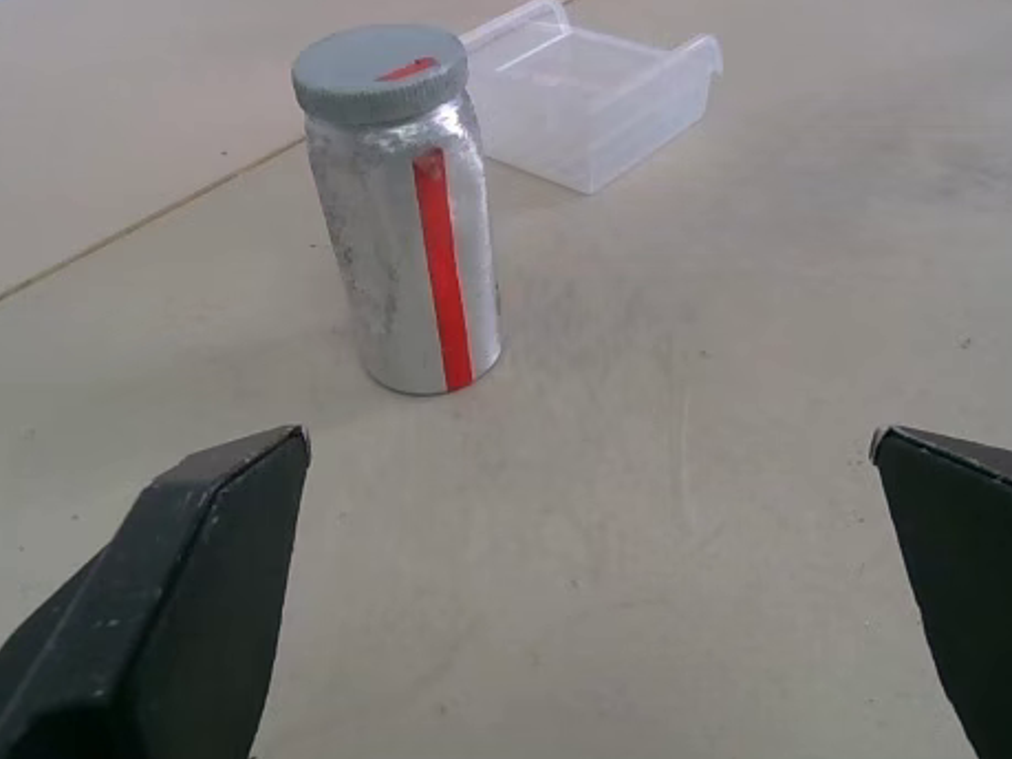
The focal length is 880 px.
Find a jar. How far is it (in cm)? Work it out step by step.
Position in the image: (406, 241)
Opposite edges: (373, 28), (431, 396)
Apparent size = √((431 − 373)² + (396 − 28)²) = 373 px
Physical size ≈ 11.6 cm
Depth = focal length × physical size / apparent size = 880 × 11.6 / 373 = 27.4 cm
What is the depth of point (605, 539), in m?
0.25
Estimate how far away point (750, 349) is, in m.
0.30
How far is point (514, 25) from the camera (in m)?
0.44
